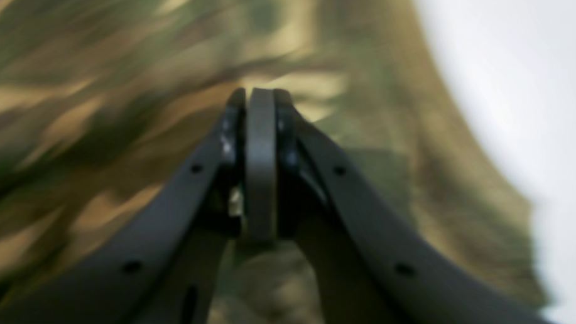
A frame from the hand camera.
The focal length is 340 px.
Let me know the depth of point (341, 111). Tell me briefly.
I'd estimate 15.0 cm.
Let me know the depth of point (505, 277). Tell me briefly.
I'd estimate 16.8 cm.
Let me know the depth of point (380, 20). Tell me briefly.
I'd estimate 14.6 cm.
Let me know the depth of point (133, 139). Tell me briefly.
I'd estimate 15.0 cm.
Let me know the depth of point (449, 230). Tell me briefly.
I'd estimate 16.3 cm.
